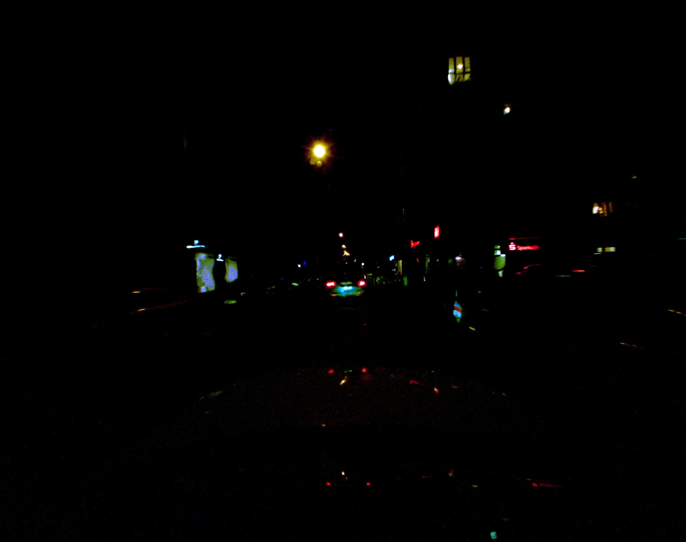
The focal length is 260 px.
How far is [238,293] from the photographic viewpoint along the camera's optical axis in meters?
11.7

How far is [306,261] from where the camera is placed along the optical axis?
55446 millimetres

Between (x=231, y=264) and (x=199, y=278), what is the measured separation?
3.96 metres

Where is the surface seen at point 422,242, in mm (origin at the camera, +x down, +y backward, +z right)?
(-2548, -24317, 7078)

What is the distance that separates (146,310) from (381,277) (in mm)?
22127

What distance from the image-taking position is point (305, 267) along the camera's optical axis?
51.9 metres

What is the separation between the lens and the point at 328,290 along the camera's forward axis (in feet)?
38.7

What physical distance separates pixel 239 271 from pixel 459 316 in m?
19.6

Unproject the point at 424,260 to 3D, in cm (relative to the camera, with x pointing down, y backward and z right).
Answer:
(-102, -3027, 906)

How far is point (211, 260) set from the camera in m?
17.4

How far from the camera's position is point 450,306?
17.3 ft

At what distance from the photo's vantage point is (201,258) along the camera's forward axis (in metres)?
17.3

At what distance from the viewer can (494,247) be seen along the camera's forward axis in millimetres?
25060

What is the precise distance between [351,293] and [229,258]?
43.8ft

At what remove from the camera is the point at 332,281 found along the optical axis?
11.8 m

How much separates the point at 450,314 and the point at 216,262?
54.8ft

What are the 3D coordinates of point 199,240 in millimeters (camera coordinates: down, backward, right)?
(-1578, -14417, -8303)
